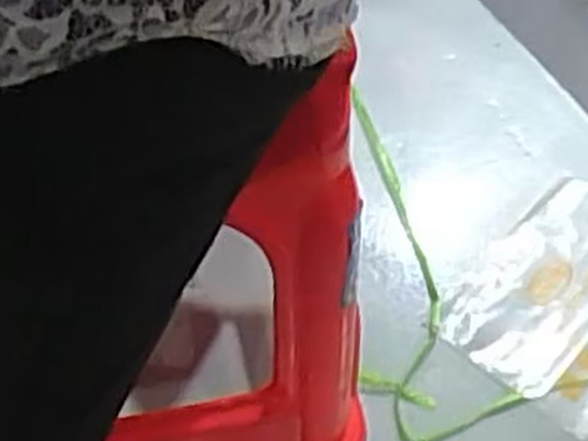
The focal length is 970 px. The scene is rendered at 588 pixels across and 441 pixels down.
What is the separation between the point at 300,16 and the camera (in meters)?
0.459

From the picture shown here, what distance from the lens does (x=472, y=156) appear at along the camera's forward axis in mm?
1214

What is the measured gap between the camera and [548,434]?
997 millimetres

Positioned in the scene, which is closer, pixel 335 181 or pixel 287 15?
pixel 287 15

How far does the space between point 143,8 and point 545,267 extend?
80.0 centimetres

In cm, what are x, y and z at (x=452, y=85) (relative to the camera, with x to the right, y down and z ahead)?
(20.6, -17.5, 126.0)

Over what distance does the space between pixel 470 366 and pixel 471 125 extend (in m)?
0.349

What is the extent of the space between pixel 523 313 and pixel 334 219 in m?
0.462

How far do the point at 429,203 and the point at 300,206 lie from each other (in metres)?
0.518

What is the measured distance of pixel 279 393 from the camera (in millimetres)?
830

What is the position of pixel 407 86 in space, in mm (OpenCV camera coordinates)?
(146, -171, 1241)

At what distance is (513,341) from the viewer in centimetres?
105.4

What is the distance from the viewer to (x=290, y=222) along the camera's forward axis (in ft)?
2.219

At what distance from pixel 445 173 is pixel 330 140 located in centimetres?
59.2

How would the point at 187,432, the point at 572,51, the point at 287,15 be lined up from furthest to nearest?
the point at 572,51, the point at 187,432, the point at 287,15

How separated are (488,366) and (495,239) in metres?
0.166

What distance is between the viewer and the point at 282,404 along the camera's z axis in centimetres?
83.7

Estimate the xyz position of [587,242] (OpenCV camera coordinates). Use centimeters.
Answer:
(34.2, 2.5, 113.0)

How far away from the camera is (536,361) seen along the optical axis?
1.038 m

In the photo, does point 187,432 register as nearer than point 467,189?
Yes

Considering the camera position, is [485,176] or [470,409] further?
[485,176]

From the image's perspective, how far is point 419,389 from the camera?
1.005 metres

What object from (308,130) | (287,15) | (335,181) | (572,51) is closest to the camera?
(287,15)
